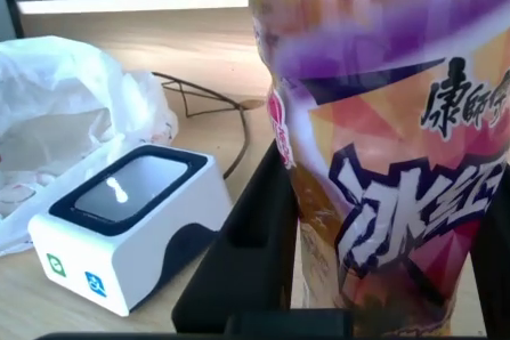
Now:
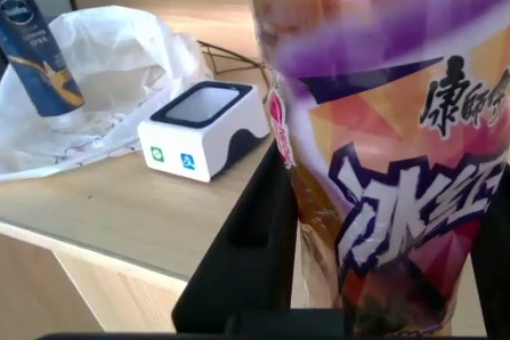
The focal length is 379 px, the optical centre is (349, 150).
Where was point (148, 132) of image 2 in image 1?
[43, 234]
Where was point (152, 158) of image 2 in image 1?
[51, 268]
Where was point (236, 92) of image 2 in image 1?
[186, 167]
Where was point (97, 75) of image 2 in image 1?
[34, 120]
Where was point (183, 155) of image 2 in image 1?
[88, 274]
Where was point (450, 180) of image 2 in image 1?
on the gripper
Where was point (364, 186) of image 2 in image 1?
moved
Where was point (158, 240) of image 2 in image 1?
out of view
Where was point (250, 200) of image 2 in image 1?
on the gripper
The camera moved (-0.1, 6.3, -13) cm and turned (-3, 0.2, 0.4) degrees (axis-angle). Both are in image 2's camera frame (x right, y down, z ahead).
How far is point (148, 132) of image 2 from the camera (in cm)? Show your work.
In image 1: (43, 234)
Lens distortion: small
With the camera's turn undone = (43, 234) rotated by (3, -0.2, -0.4) degrees = (44, 216)
Shift in x = 44 - 148 = -104 px
Pixels from centre = 44 - 349 = -305 px
Depth = (focal length * move right - pixels from centre * move ahead) / shift = (379 * (-0.1) - (-305) * (-13)) / (-104) = (-37.9 - 3965) / (-104) = -4002.9 / (-104) = 38.5 cm
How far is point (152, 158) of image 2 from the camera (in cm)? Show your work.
In image 1: (51, 268)
Lens distortion: small
With the camera's turn undone = (51, 268) rotated by (3, -0.2, -0.4) degrees = (54, 249)
Shift in x = 54 - 152 = -98 px
Pixels from centre = 54 - 349 = -295 px
Depth = (focal length * move right - pixels from centre * move ahead) / shift = (379 * (-0.1) - (-295) * (-13)) / (-98) = (-37.9 - 3835) / (-98) = -3872.9 / (-98) = 39.5 cm
